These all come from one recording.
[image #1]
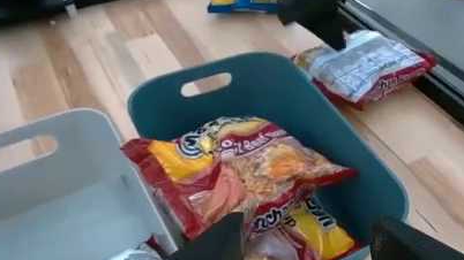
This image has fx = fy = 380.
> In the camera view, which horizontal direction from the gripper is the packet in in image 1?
right
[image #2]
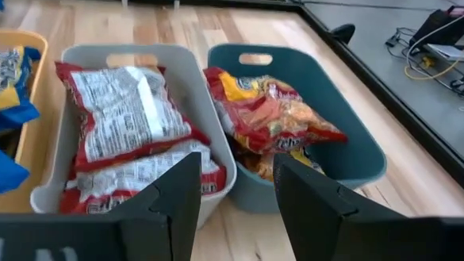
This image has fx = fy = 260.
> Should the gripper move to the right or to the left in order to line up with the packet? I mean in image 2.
left
